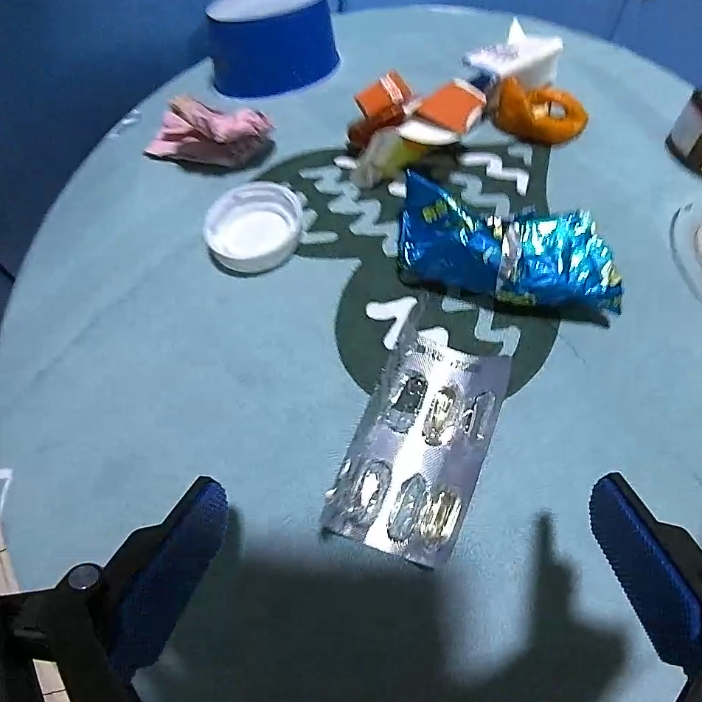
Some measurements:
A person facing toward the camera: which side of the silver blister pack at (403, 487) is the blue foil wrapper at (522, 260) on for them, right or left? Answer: left
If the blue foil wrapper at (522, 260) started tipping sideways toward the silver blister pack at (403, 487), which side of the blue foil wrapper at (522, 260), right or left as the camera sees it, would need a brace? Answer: left
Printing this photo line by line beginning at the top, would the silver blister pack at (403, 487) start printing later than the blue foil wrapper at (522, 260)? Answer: yes
